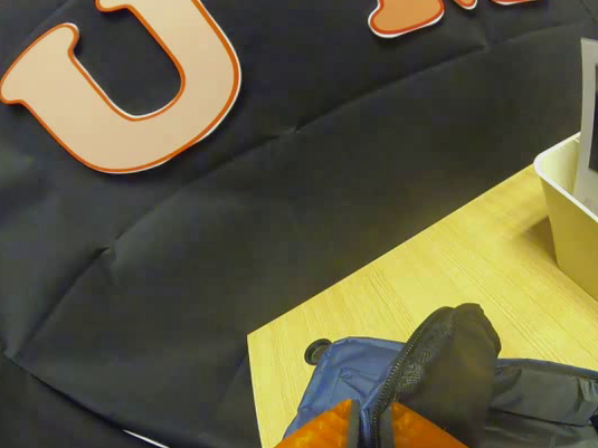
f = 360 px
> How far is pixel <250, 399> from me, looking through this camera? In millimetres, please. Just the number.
668
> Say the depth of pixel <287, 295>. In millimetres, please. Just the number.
688
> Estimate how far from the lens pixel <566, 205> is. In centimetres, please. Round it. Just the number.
35
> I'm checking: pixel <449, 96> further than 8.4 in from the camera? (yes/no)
yes
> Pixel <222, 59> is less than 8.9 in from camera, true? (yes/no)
no
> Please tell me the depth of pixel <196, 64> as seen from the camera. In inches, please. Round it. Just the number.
17
